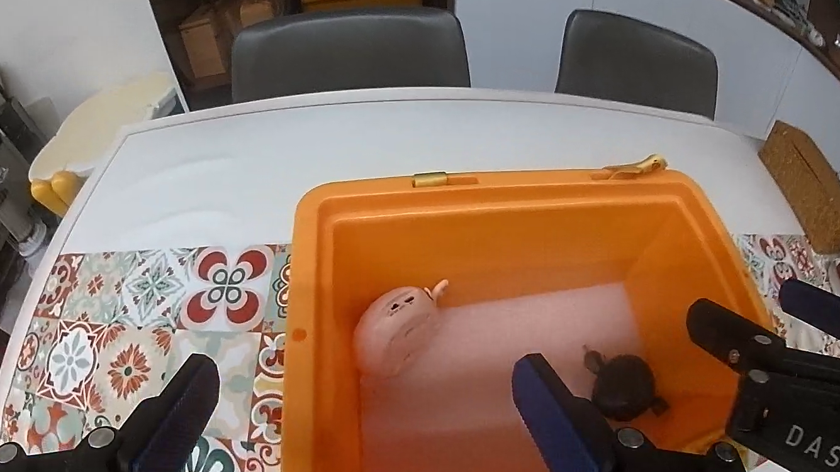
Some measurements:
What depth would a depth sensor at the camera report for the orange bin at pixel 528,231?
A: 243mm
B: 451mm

A

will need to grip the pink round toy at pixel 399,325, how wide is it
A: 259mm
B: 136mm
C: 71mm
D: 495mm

C

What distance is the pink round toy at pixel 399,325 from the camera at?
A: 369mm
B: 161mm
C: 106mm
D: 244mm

D

